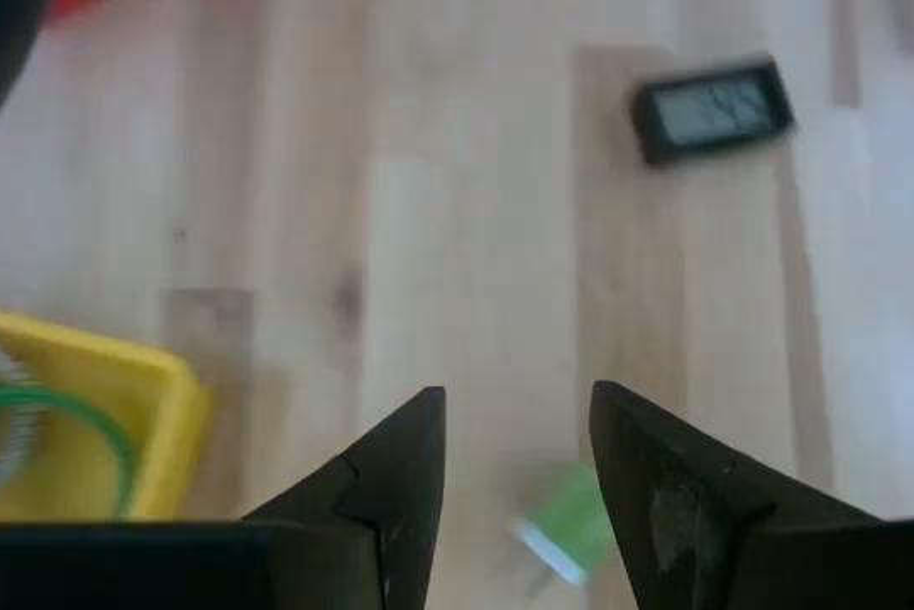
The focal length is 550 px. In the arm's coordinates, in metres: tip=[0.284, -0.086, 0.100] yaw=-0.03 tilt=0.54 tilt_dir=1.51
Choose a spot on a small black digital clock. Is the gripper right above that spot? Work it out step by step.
Small black digital clock: pixel (716, 110)
Where the gripper would land: (495, 411)
Error right in the image ≈ 0.094 m
Error up in the image ≈ 0.124 m
Image right, in the arm's axes = (cos(yaw), sin(yaw)) = (cos(-0.03), sin(-0.03)) = (1.000, -0.030)
Image up, in the arm's axes = (-sin(yaw), cos(yaw)) = (0.030, 1.000)
Move = error right * image right + error up * image up = 0.094 * (1.000, -0.030) + 0.124 * (0.030, 1.000) = (0.098, 0.121) m
Target = tip + move = (0.284, -0.086) + (0.098, 0.121) = (0.382, 0.035) m
Distance to move = sqrt(0.098^2 + 0.121^2) = 0.156 m
Lined up (within 0.02 m)? 0.156 >= 0.02, so no
